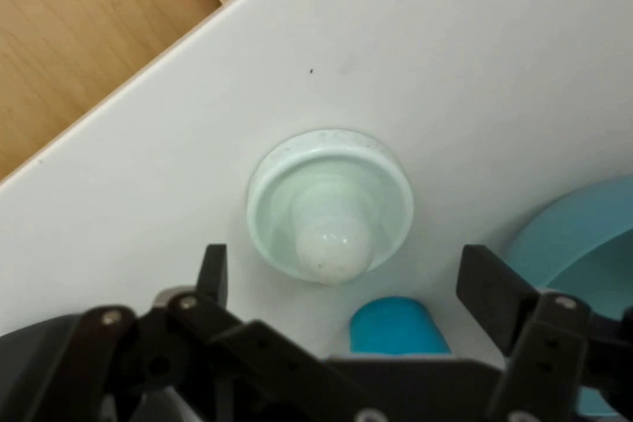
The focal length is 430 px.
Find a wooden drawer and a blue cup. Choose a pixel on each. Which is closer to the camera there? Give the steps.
Wooden drawer: pixel (29, 71), depth ≈ 40.2 cm
Blue cup: pixel (398, 327), depth ≈ 29.5 cm
Depths: 29.5 < 40.2
Closer to the camera: blue cup
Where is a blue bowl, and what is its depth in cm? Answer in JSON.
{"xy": [581, 226], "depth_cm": 22.7}
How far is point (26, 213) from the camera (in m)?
0.290
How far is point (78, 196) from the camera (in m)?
0.282
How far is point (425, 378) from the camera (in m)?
0.090
